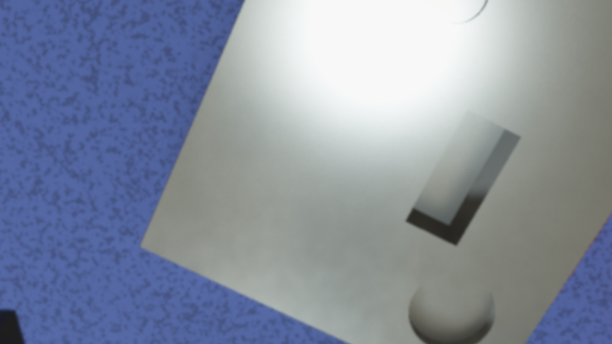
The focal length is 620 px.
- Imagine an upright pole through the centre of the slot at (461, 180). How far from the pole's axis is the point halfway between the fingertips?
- 27mm
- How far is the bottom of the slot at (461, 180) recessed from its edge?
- 19mm
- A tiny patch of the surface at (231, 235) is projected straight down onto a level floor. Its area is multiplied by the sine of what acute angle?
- 90°
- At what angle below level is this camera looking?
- 74°
